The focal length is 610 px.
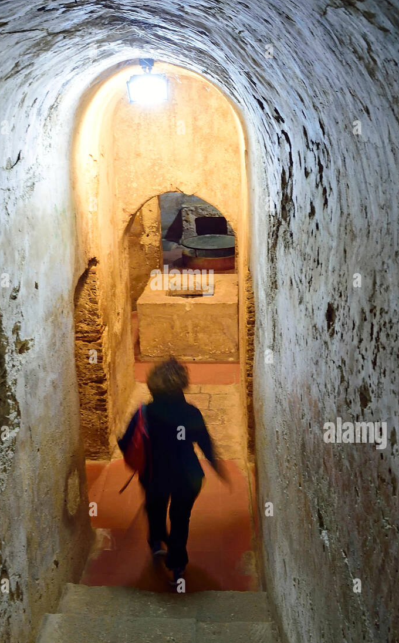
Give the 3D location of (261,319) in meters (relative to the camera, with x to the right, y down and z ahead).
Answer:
(0.45, -0.02, 4.46)

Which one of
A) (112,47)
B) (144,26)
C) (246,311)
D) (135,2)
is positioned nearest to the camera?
(135,2)

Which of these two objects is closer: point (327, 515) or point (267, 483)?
point (327, 515)

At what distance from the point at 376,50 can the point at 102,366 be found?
523cm

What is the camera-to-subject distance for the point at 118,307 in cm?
714

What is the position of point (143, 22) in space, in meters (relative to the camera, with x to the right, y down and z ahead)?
(-0.29, -1.53, 3.08)

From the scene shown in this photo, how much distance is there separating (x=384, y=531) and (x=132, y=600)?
3189 mm

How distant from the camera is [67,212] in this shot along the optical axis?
4.84 m

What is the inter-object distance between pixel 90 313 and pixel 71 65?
283 centimetres

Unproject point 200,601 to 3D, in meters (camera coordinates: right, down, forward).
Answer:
(0.01, 1.97, 4.36)

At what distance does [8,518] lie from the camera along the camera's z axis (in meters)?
3.16

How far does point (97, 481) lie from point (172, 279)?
4.40 metres

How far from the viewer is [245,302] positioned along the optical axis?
5.92 meters

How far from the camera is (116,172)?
707 centimetres

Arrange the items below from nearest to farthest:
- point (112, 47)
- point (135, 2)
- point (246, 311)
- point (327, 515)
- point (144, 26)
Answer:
point (327, 515) < point (135, 2) < point (144, 26) < point (112, 47) < point (246, 311)

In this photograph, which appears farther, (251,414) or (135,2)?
(251,414)

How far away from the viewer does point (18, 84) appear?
3147mm

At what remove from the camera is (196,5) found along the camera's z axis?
237 centimetres

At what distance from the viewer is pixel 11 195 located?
3424mm

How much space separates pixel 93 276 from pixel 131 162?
5.74ft

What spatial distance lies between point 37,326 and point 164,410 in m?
0.99

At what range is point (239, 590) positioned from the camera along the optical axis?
4677 mm

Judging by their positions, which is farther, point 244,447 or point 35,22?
point 244,447
